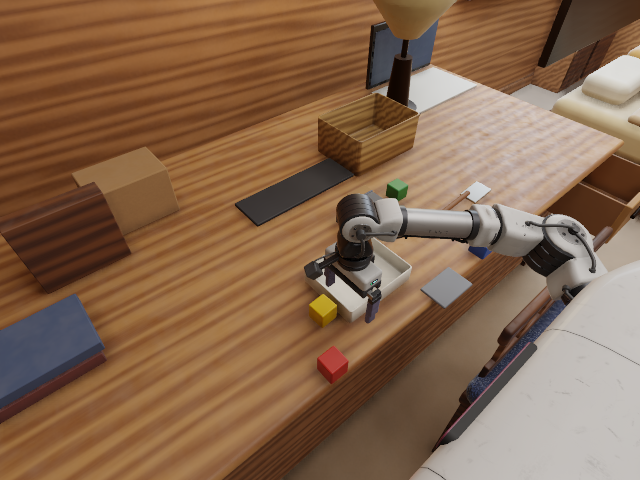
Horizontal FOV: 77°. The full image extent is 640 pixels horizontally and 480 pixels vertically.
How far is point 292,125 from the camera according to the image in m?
1.630

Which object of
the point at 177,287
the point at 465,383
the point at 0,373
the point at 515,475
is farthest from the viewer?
the point at 465,383

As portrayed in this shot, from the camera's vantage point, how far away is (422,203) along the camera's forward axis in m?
1.294

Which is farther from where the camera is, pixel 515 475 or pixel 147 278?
pixel 147 278

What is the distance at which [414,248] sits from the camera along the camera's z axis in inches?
45.43

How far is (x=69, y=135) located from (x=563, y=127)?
187.2 centimetres

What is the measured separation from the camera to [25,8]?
113.7 centimetres

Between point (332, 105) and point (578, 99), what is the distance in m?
1.609

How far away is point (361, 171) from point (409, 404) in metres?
0.927

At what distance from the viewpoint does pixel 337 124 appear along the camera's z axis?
1.490 m

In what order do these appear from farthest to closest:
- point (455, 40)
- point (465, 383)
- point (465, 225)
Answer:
point (455, 40), point (465, 383), point (465, 225)

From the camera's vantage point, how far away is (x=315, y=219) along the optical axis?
48.70 inches

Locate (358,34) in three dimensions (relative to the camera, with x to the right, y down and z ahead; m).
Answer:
(0.191, -1.020, 2.001)

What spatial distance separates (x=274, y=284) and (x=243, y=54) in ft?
3.538

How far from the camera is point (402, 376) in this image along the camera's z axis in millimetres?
1663

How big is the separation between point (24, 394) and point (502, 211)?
98.4 centimetres

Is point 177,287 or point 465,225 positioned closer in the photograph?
point 465,225

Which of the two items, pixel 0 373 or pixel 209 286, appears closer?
pixel 0 373

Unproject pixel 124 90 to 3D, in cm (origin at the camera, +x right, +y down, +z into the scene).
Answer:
(-69.4, -53.0, 143.0)

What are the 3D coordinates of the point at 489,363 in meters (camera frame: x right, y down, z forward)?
(0.445, 0.324, 1.057)

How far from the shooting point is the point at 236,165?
1433mm

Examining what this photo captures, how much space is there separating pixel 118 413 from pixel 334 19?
1780 mm

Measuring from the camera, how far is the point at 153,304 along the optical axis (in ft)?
3.318
